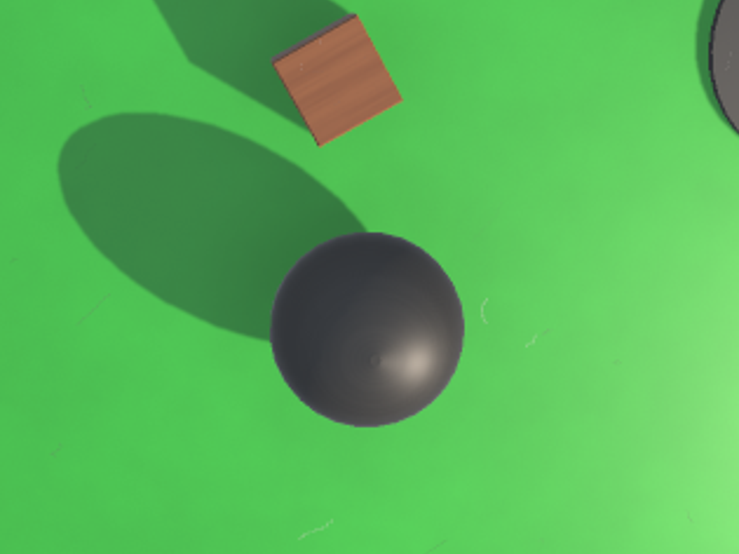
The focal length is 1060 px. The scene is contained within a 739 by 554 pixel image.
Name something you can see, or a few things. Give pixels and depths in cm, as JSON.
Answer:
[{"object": "cube", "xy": [336, 78], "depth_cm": 34.4}, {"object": "ball", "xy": [367, 329], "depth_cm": 33.2}]

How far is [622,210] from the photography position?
39.7cm

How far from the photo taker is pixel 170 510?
412 mm

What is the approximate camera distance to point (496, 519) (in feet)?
1.395

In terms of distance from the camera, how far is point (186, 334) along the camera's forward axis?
1.295 ft

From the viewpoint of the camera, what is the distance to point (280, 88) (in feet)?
1.229
